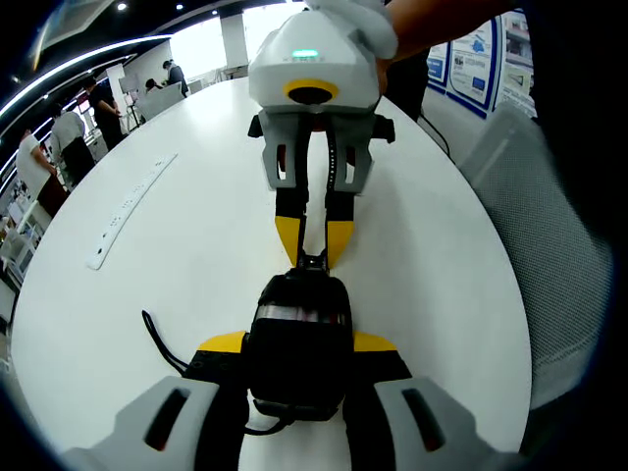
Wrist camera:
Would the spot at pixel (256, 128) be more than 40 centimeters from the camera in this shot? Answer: No.
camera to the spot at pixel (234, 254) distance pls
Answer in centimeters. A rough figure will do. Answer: 19 centimeters.
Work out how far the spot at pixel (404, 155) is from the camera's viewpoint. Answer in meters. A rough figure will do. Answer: 0.31 meters.
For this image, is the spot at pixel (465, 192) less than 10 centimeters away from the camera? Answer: No.
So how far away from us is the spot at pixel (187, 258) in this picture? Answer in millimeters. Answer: 192 millimeters.
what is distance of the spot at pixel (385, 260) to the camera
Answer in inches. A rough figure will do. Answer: 7 inches.
